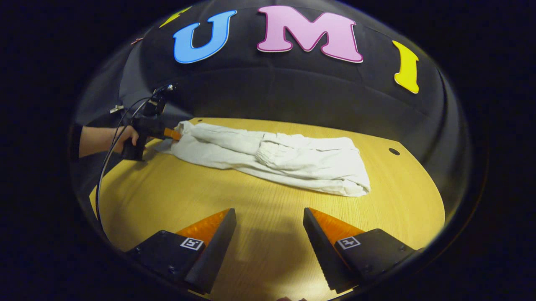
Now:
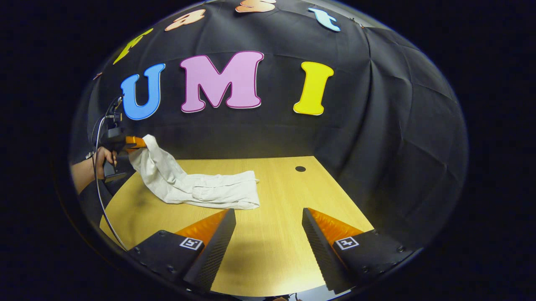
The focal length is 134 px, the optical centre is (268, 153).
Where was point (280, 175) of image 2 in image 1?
[377, 154]
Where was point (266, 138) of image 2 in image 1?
[361, 104]
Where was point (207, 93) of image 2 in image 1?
[297, 36]
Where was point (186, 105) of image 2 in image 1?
[265, 43]
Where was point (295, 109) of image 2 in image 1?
[395, 79]
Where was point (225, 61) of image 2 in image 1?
[315, 15]
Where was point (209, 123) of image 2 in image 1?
[295, 68]
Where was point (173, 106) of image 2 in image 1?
[245, 47]
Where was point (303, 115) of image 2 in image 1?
[402, 89]
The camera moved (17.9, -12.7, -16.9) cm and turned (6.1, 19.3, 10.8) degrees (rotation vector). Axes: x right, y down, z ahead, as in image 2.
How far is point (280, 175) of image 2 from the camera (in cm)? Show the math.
Same point in image 1: (377, 154)
Lens distortion: too large to triangulate
Estimated depth: about 62.3 cm
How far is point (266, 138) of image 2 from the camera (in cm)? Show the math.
Same point in image 1: (361, 104)
Lens distortion: too large to triangulate
Estimated depth: about 67.7 cm
